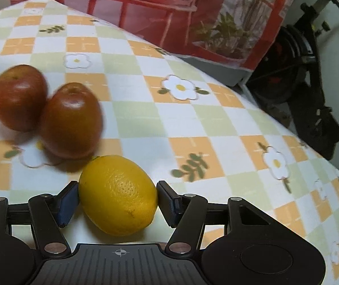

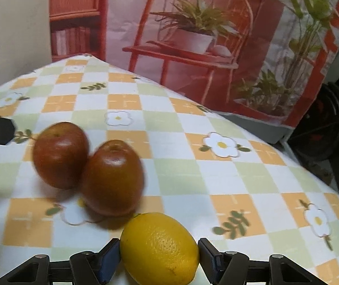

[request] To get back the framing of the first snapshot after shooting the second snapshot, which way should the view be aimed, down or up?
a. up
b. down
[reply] b
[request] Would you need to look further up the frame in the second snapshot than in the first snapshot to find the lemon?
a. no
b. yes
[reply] a
